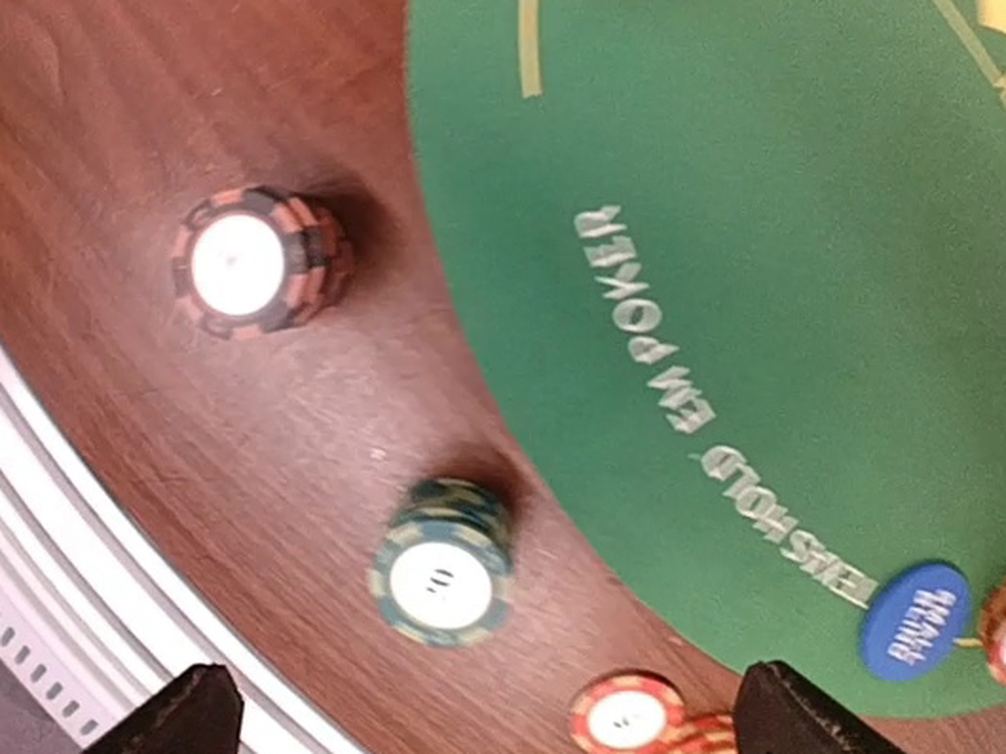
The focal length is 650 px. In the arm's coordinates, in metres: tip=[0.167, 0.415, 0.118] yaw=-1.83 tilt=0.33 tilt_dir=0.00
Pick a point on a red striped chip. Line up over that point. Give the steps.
Red striped chip: pixel (627, 715)
Spot straight below the gripper: (513, 534)
Gap right in the image ≈ 0.039 m
Gap up in the image ≈ -0.079 m
Image right, in the arm's axes = (cos(yaw), sin(yaw)) = (cos(-1.83), sin(-1.83)) = (-0.256, -0.967)
Image up, in the arm's axes = (-sin(yaw), cos(yaw)) = (0.967, -0.256)
Move = gap right * image right + gap up * image up = 0.039 * (-0.256, -0.967) + (-0.079) * (0.967, -0.256) = (-0.086, -0.017) m
Target = tip + move = (0.167, 0.415) + (-0.086, -0.017) = (0.081, 0.398) m
Distance to move = sqrt((-0.086)^2 + (-0.017)^2) = 0.088 m
Lined up before the move (within 0.02 m)? 0.088 >= 0.02, so no
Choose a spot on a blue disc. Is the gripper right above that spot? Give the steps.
Blue disc: pixel (917, 614)
Spot straight below the gripper: (513, 534)
Gap right in the image ≈ 0.147 m
Gap up in the image ≈ -0.046 m
Image right, in the arm's axes = (cos(yaw), sin(yaw)) = (cos(-1.83), sin(-1.83)) = (-0.256, -0.967)
Image up, in the arm's axes = (-sin(yaw), cos(yaw)) = (0.967, -0.256)
Move = gap right * image right + gap up * image up = 0.147 * (-0.256, -0.967) + (-0.046) * (0.967, -0.256) = (-0.082, -0.130) m
Target = tip + move = (0.167, 0.415) + (-0.082, -0.130) = (0.085, 0.285) m
Distance to move = sqrt((-0.082)^2 + (-0.130)^2) = 0.154 m
Lined up (within 0.02 m)? 0.154 >= 0.02, so no
